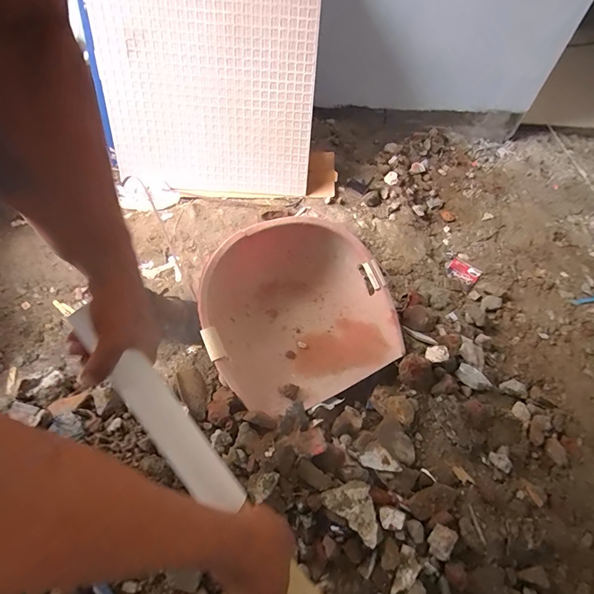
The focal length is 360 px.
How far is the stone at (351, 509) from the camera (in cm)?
65.3
